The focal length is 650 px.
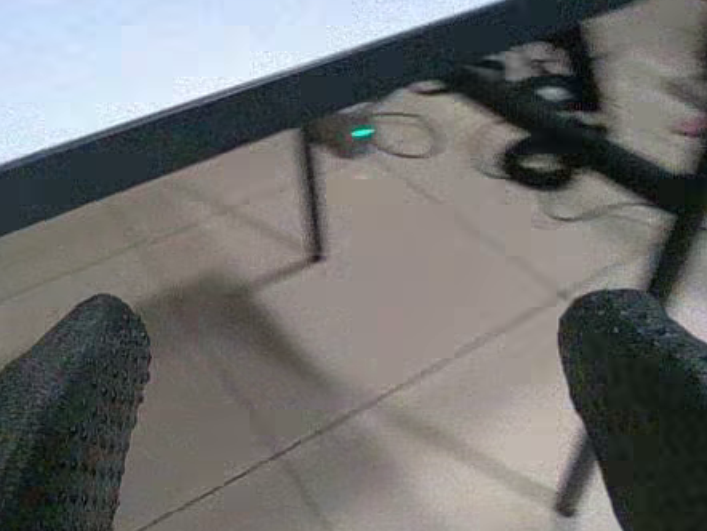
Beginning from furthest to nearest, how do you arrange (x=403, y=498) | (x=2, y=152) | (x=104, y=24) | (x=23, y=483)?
(x=403, y=498)
(x=104, y=24)
(x=2, y=152)
(x=23, y=483)

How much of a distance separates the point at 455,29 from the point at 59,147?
14.0cm

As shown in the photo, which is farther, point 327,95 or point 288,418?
point 288,418

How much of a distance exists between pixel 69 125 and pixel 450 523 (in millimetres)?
769

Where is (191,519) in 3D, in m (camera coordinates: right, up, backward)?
(-0.215, -0.334, -0.844)

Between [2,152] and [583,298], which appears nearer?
[583,298]

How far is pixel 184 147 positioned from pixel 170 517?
0.770m

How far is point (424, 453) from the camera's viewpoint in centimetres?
90.2

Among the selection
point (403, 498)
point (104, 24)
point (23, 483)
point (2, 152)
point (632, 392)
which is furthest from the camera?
point (403, 498)

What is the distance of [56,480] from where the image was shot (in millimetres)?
66

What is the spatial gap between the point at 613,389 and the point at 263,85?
0.493ft

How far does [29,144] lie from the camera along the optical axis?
18.1 centimetres

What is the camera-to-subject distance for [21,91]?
20.5cm

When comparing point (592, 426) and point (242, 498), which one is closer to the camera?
point (592, 426)

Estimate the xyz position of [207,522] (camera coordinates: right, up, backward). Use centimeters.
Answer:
(-19.2, -33.6, -84.0)

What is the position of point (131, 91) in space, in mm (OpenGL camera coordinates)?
(-69, 54, -202)

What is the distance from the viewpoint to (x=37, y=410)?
0.067 meters

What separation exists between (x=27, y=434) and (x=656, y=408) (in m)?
0.071

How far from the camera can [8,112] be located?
195 mm

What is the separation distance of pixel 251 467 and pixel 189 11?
759mm

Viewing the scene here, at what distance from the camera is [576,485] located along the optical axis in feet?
2.682

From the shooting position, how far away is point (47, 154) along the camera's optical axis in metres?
0.178

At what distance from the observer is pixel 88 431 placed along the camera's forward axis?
7.5 cm
